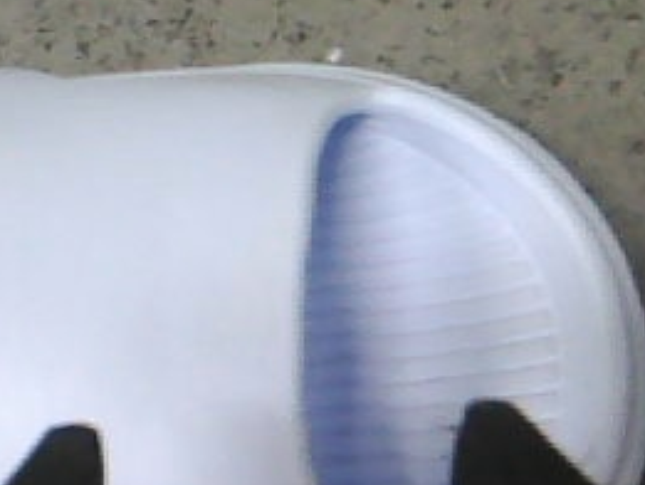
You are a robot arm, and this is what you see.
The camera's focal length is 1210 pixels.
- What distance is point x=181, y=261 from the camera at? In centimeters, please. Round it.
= 18
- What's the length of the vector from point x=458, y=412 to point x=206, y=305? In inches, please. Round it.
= 2
